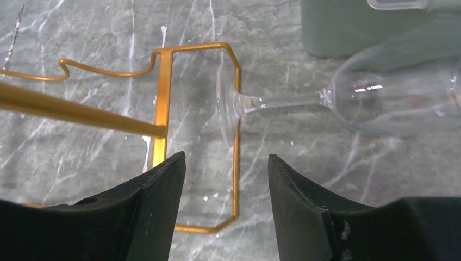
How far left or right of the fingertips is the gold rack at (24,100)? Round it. Approximately 8 cm to the left.
